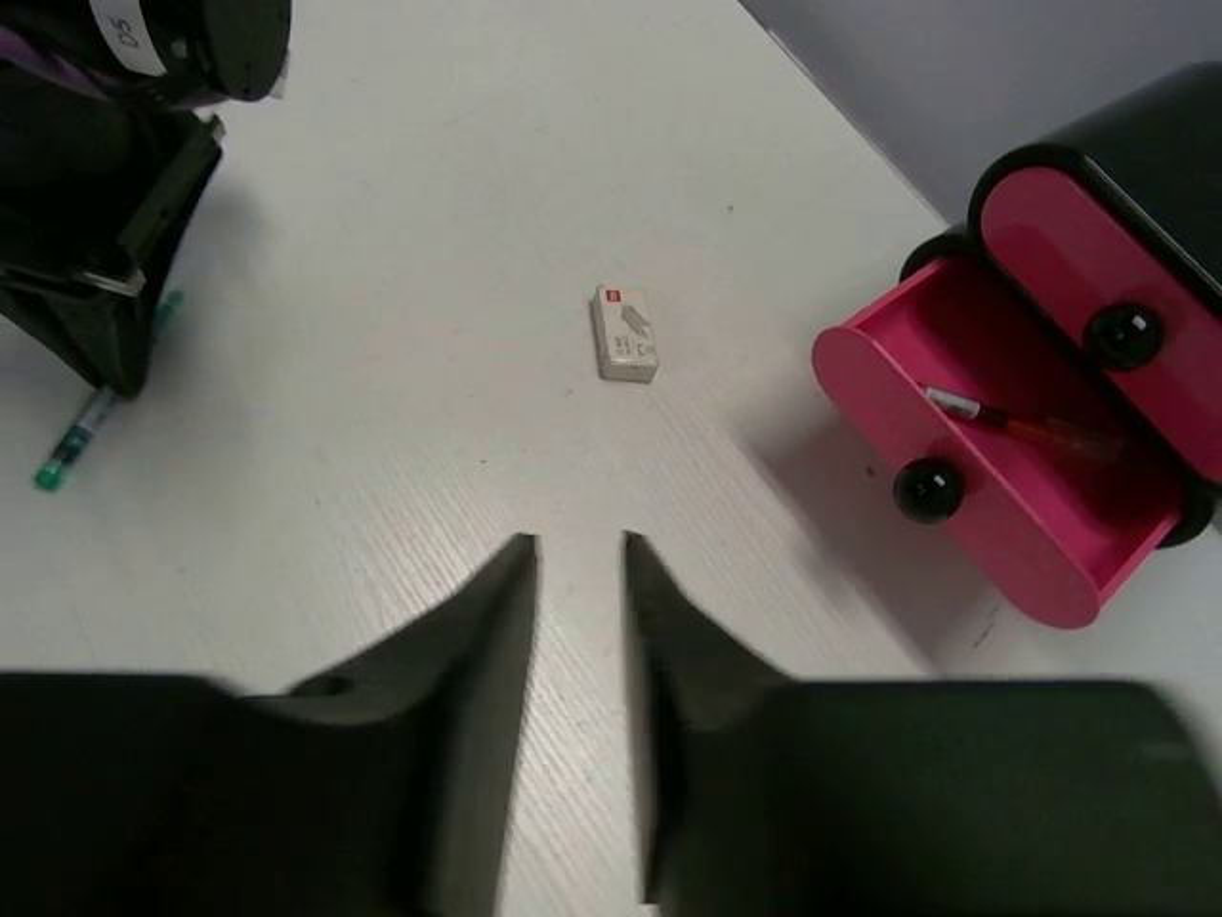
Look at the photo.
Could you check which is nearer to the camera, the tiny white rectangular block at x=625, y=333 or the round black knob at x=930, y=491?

The round black knob

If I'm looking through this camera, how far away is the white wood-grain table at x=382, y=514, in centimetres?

Roughly 36 centimetres

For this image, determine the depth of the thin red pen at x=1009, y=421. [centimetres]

Roughly 39 centimetres

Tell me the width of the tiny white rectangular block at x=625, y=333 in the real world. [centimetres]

Roughly 3 centimetres

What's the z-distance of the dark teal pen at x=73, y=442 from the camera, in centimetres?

Roughly 33 centimetres

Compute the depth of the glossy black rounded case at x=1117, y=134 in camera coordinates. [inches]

Roughly 13 inches

